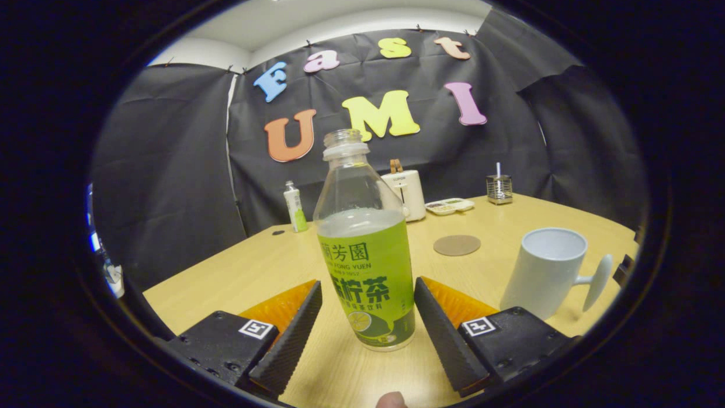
What's the depth of the white appliance at <405, 194> in this frame? A rough figure will do. Tell me briefly.
Looks like 525 millimetres.
What's the depth of the point at <334, 306> in this frame? A rough figure will do. Tell me briefly.
Looks like 209 millimetres.
What's the depth of the metal holder at <499, 189> in this frame? A rough figure will do. Tell me briefly.
Looks like 507 millimetres.
What's the depth of the round brown coaster at <457, 245> in this frame? A rough figure will do. Tell me briefly.
Looks like 330 millimetres.
What's the depth of the wooden table at <235, 272> in this frame? A rough figure will do. Tell me briefly.
Looks like 319 millimetres.
